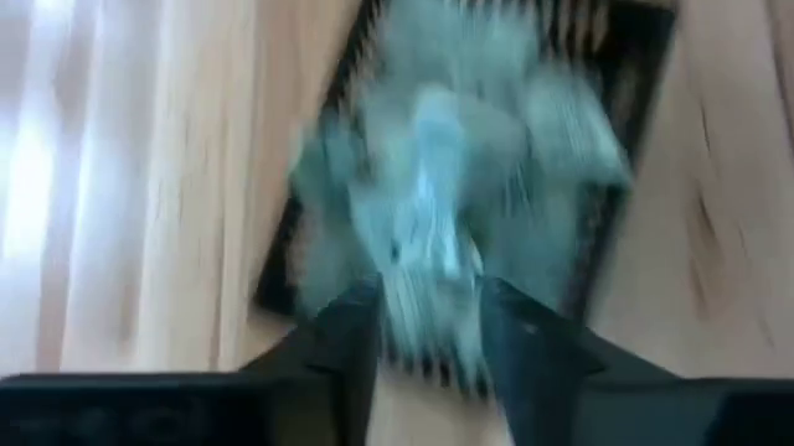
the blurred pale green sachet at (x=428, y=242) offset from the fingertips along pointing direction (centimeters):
2.7
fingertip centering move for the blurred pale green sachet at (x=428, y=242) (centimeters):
left: 0.1 / up: 0.5
